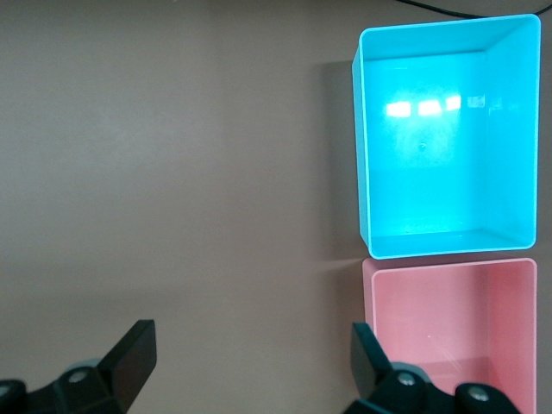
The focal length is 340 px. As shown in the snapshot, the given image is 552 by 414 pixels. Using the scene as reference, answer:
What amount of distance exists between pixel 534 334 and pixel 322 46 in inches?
21.91

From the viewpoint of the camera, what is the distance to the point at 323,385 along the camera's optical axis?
0.615m

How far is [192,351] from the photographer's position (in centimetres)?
61.2

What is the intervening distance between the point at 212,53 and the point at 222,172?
196 mm

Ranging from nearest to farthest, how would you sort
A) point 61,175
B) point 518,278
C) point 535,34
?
point 535,34, point 518,278, point 61,175

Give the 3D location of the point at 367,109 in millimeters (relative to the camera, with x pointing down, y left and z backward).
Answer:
(-167, -151, -560)

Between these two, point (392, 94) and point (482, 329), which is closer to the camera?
point (392, 94)

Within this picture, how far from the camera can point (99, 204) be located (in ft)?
1.915

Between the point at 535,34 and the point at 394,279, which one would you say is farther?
the point at 394,279

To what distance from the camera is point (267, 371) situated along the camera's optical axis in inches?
24.16

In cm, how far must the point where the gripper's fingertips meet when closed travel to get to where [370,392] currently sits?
6.4

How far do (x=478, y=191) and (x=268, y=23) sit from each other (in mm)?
454

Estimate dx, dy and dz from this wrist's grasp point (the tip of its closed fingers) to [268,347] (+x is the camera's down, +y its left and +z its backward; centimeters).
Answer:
(19.4, 0.7, -44.4)

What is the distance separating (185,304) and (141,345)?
49.5 centimetres

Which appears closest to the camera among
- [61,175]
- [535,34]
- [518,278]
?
[535,34]

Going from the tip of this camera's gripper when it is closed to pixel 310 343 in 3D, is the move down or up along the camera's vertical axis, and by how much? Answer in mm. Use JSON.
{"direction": "down", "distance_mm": 187}

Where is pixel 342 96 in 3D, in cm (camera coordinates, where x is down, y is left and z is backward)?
(-18.7, -10.8, -55.5)

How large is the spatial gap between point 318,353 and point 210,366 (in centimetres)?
20.1

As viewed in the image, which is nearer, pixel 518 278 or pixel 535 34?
pixel 535 34

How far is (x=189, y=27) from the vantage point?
1.792 feet

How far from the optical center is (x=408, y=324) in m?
0.598

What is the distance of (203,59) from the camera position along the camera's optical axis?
1.811 feet

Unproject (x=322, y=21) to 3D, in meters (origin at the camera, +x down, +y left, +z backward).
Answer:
(-0.305, -0.072, -0.542)

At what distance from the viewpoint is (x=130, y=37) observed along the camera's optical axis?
550mm

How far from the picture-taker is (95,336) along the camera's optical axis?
61.2 centimetres

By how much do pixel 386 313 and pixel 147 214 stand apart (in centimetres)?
45.9

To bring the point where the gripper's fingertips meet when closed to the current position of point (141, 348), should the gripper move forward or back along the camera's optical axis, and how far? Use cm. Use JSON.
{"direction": "back", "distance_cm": 2.9}
